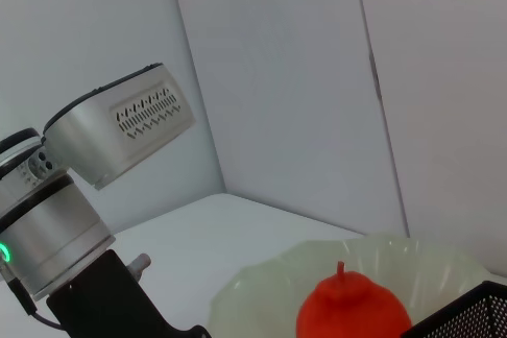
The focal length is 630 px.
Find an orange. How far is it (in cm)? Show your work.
Pixel: (351, 322)
Opposite edges: (297, 316), (408, 316)
Size in pixels = 408 − 297 = 111 px
True size ≈ 8.1 cm
Distance = focal length × true size ÷ size in pixels = 630 × 8.1 ÷ 111 = 46.0 cm
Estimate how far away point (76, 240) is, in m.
0.369
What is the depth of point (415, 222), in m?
0.639
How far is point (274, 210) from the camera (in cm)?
86.5
